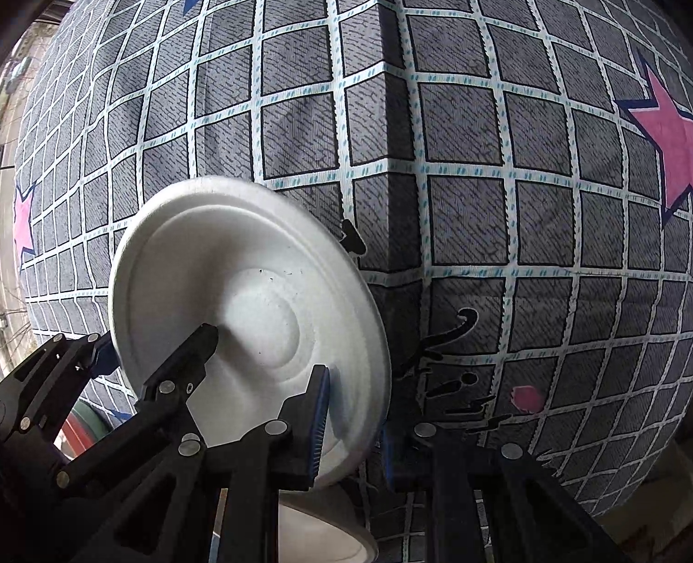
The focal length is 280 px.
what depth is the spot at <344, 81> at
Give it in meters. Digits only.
0.122

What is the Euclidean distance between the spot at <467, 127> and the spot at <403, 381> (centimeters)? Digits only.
14.5

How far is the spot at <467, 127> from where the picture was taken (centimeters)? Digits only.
11.9

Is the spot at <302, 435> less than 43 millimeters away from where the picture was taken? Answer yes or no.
No

